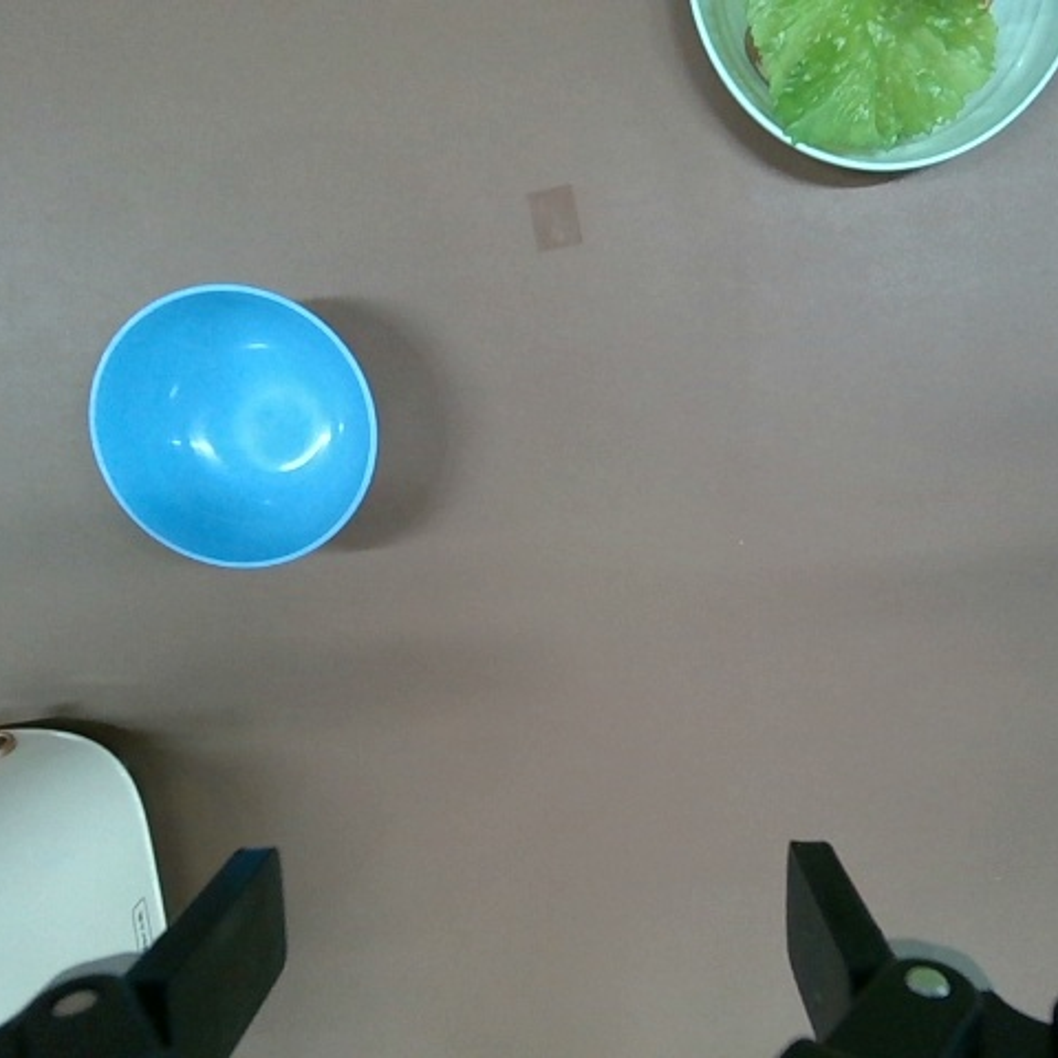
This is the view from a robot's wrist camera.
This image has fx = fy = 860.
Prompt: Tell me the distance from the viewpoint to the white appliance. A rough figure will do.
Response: 38 centimetres.

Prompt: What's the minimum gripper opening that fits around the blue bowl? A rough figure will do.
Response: 13 centimetres.

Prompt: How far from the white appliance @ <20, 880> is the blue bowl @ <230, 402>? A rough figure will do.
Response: 24 centimetres.

